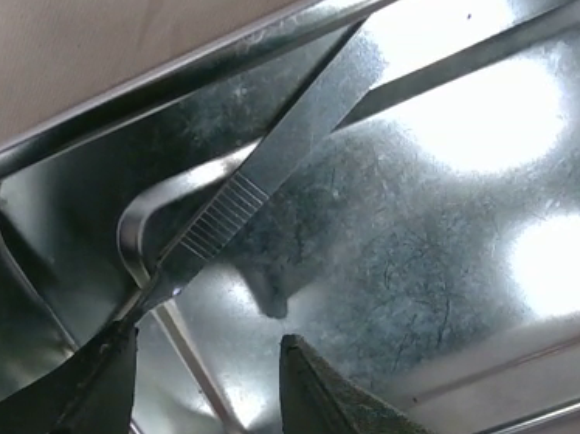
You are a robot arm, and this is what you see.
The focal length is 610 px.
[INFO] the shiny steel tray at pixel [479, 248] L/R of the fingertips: Right.
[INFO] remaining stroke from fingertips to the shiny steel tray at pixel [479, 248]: 0.9 inches.
